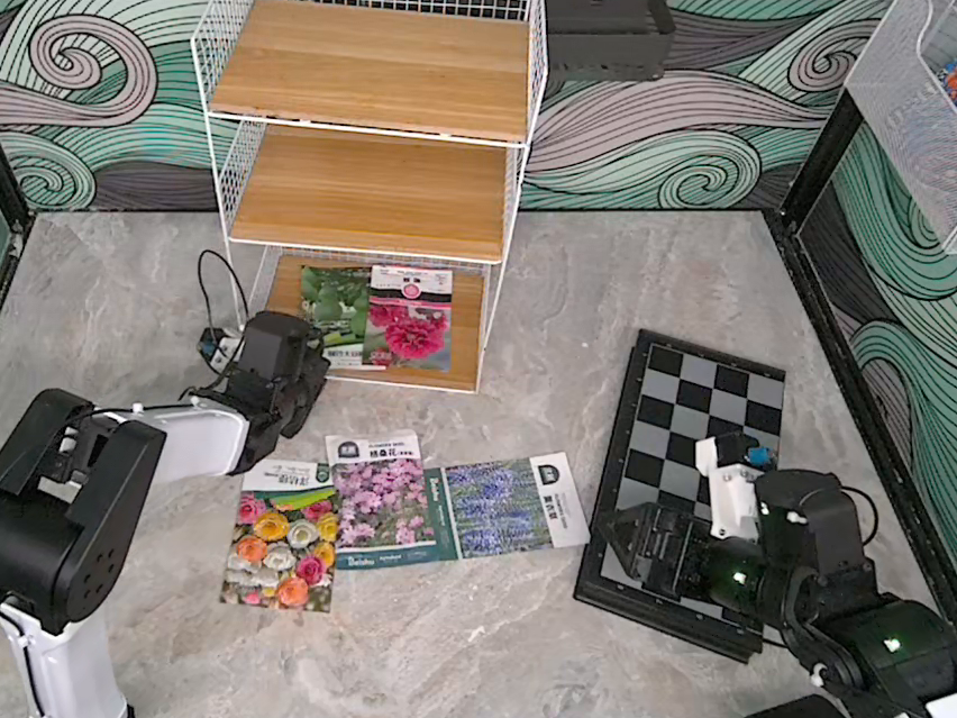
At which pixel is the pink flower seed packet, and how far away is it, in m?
(392, 509), 0.928 m
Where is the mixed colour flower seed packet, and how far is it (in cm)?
(281, 555), 89.6 cm
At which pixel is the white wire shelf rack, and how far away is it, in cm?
(372, 106), 75.0 cm
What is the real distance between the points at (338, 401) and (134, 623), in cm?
34.0
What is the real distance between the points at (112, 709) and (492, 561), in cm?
42.0
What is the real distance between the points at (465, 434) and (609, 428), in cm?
17.6
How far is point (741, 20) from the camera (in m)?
1.034
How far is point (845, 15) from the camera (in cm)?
103.0
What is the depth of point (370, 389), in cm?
104.2
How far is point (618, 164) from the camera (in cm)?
122.5
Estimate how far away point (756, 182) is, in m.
1.247
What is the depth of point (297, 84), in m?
0.774
